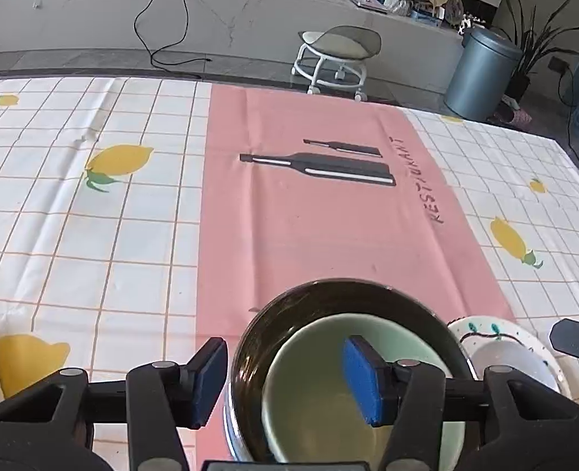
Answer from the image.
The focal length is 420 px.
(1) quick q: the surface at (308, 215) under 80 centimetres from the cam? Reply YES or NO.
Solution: YES.
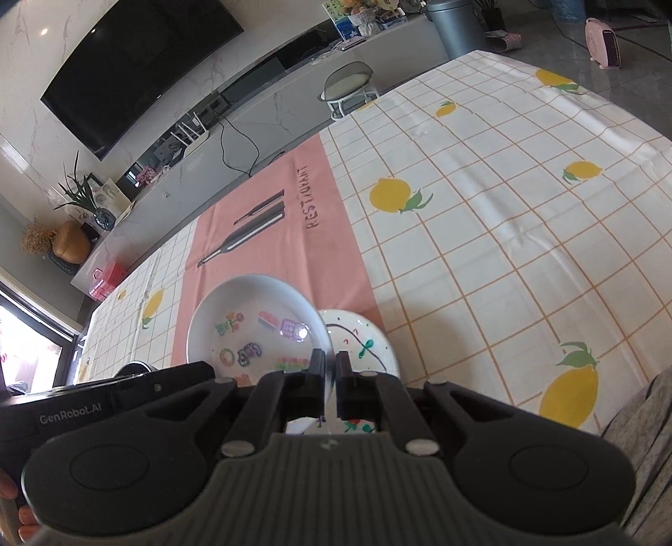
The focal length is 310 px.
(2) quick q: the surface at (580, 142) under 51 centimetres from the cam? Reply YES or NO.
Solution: YES.
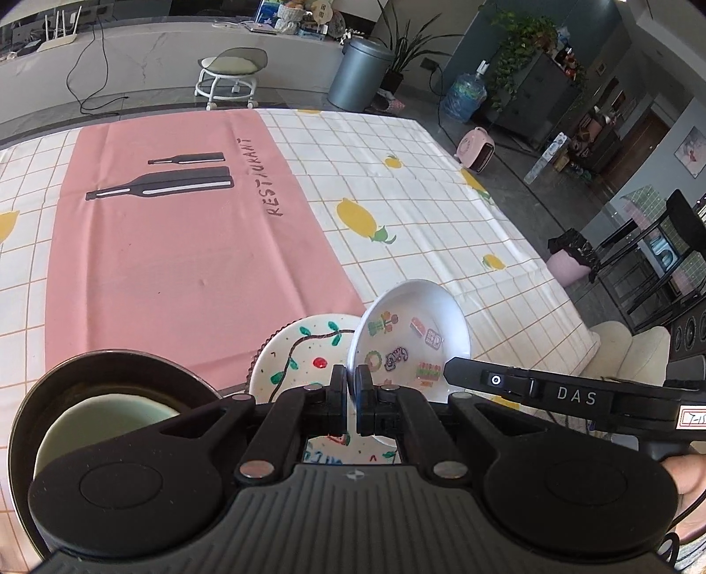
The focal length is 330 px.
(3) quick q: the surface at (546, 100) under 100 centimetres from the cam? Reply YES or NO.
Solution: NO.
